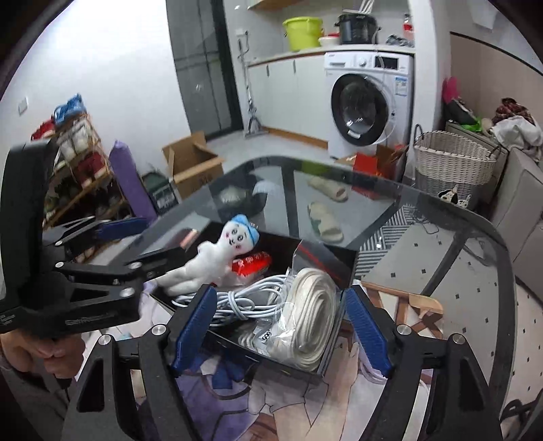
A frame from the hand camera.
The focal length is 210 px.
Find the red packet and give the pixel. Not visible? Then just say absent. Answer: column 253, row 263
